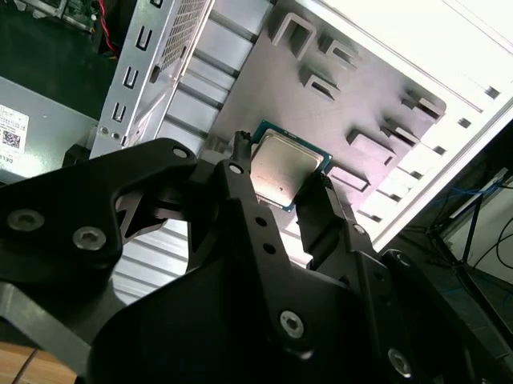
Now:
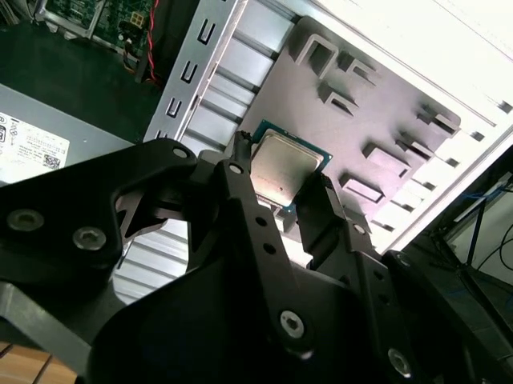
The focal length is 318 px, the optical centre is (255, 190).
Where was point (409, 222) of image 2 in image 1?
[397, 213]
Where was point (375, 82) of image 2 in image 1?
[356, 64]
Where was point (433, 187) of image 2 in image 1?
[420, 176]
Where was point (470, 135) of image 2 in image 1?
[457, 122]
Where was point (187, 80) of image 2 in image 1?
[143, 47]
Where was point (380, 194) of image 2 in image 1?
[365, 183]
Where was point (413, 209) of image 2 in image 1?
[400, 199]
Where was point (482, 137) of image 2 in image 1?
[469, 123]
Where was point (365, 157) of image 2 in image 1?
[349, 143]
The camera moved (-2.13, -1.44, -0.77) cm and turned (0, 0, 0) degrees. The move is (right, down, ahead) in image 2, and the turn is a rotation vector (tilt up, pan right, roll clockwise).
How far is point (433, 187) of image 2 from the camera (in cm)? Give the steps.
Match in image 1: (420, 176)
Lens distortion: small
Without the rotation = (420, 176) rotated by (0, 0, 0) degrees = (420, 176)
Disparity in x = 420 − 433 = -13 px
Pixels from centre = 420 − 255 = 165 px
Depth = (focal length × move right − pixels from centre × move ahead) ÷ disparity = (318 × (-2.13) − 165 × (-0.77)) ÷ (-13) = (-677.34 − (-127.05)) ÷ (-13) = -550.29 ÷ (-13) = 42.3 cm
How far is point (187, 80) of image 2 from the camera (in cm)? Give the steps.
Match in image 1: (143, 47)
Lens distortion: small
Without the rotation = (143, 47) rotated by (0, 0, 0) degrees = (143, 47)
Disparity in x = 143 − 187 = -44 px
Pixels from centre = 143 − 255 = -112 px
Depth = (focal length × move right − pixels from centre × move ahead) ÷ disparity = (318 × (-2.13) − (-112) × (-0.77)) ÷ (-44) = (-677.34 − 86.24) ÷ (-44) = -763.58 ÷ (-44) = 17.4 cm
